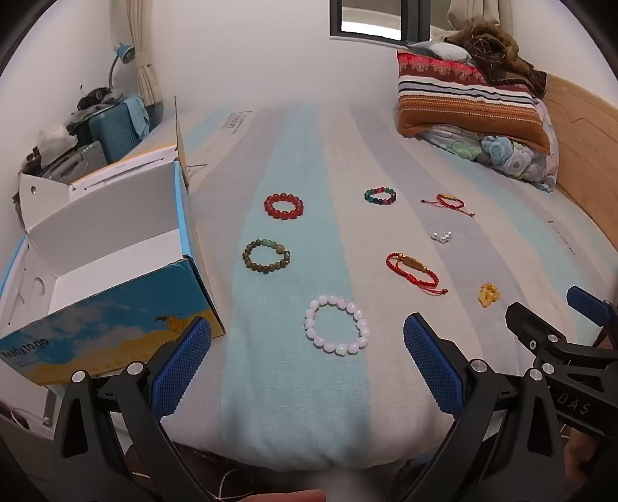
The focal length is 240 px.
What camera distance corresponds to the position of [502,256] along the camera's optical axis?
1.042 feet

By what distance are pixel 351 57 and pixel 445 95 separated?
560mm

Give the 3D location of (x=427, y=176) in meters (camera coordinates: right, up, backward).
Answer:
(0.316, 0.205, -0.544)

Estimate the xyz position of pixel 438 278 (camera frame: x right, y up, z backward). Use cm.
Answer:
(17.8, -3.3, -28.6)

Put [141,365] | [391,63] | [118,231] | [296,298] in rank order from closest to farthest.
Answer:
[141,365] → [296,298] → [118,231] → [391,63]

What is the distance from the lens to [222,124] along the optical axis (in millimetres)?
880

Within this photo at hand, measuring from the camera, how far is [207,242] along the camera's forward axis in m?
0.339

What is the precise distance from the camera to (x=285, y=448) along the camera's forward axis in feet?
0.507

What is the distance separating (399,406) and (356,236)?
0.794 ft

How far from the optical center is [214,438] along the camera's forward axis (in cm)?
15.5

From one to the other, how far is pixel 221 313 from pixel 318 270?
12.9cm

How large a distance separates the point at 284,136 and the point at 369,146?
0.294m

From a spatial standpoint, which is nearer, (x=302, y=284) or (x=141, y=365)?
(x=141, y=365)

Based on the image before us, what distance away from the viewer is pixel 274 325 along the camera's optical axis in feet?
0.802

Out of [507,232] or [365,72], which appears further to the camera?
[365,72]

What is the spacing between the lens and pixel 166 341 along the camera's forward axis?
195 millimetres

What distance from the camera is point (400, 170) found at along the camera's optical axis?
0.559 meters

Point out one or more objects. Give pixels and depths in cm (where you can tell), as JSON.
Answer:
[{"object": "green-brown bead bracelet", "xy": [267, 255]}, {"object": "pale pink bead bracelet", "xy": [336, 325]}, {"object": "red bead bracelet", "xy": [284, 206]}, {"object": "open blue-and-yellow box", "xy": [115, 278], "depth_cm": 27.8}, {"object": "floral quilt", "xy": [506, 153]}, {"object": "wooden headboard", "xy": [583, 154]}]
